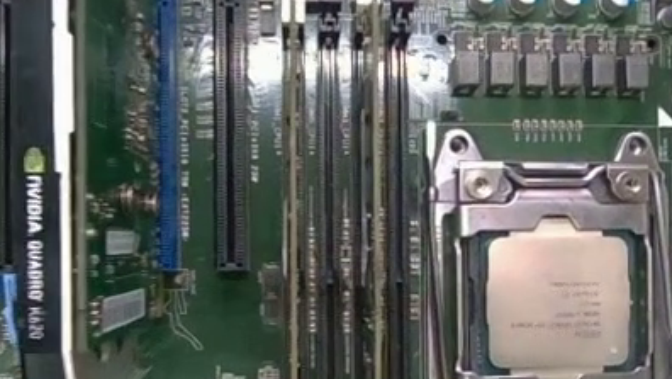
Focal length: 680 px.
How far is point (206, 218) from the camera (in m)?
0.199
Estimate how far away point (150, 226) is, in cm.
17.6
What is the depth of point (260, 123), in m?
0.200
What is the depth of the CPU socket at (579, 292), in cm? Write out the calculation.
Real size ≈ 7.5 cm
Edge pixels: (428, 298), (671, 289)
Apparent size = √((671 − 428)² + (298 − 289)²) = 243 px
Distance from the camera = focal length × real size ÷ apparent size = 680 × 7.5 ÷ 243 = 21.0 cm
